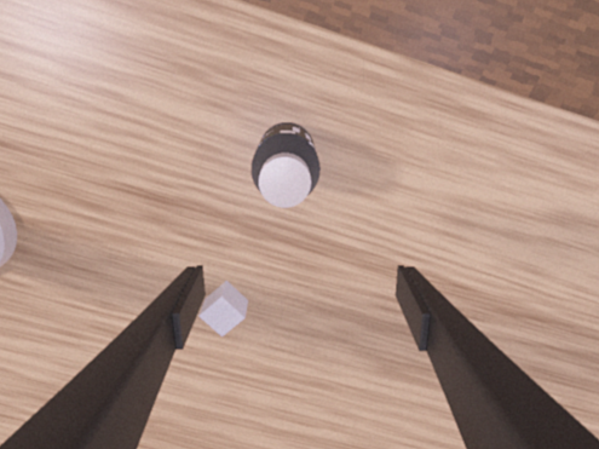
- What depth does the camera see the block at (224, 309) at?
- 35.3cm
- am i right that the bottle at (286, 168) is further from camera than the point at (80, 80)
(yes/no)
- no
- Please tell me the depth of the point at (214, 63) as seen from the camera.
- 30.8cm
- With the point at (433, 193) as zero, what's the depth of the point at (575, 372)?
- 6.9cm
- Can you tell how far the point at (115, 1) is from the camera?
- 29.1cm
